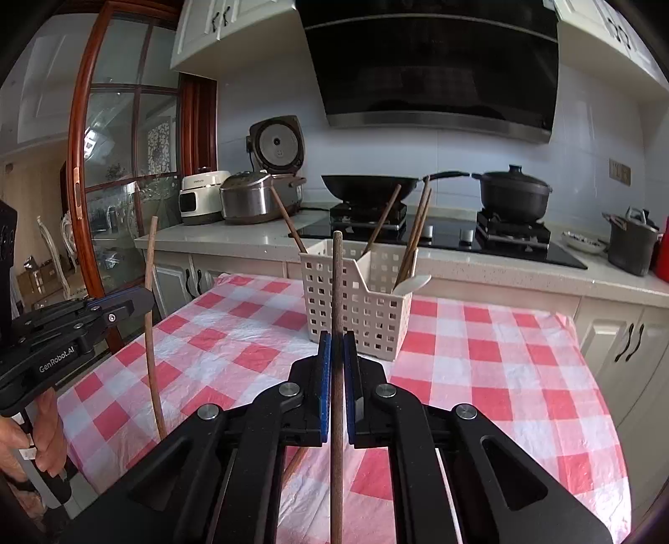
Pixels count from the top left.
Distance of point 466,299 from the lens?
19.5 in
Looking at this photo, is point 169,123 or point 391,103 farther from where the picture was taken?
point 169,123
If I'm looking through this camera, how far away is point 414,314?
18.3 in
